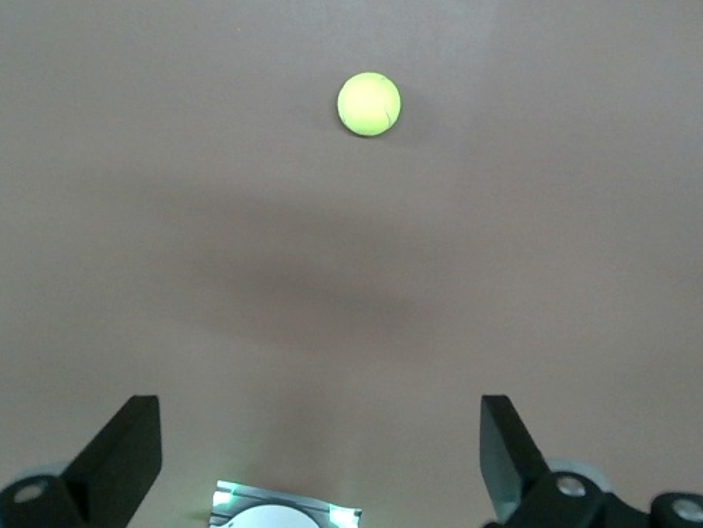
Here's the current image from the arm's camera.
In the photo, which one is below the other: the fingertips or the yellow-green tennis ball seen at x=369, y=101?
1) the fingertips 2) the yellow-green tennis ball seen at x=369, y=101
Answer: 1
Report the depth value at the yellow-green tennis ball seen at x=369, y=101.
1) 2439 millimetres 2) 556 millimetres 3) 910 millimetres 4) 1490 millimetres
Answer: 2
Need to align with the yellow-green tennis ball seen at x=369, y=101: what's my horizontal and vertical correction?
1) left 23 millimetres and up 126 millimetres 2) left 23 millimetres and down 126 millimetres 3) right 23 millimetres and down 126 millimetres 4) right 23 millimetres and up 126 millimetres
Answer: 4
